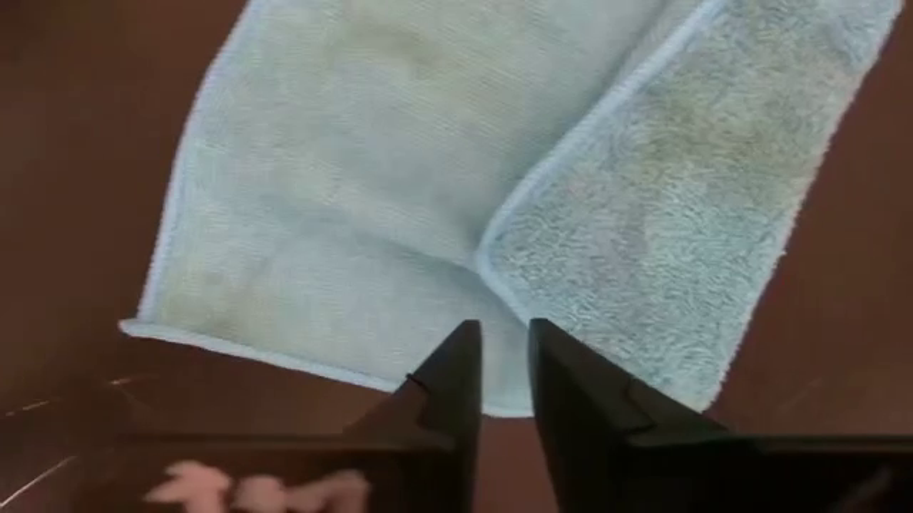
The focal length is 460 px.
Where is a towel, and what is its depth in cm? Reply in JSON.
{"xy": [500, 163], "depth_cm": 16.5}
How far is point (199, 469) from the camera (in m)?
0.04
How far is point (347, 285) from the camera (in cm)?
16.7
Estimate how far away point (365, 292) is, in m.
0.17
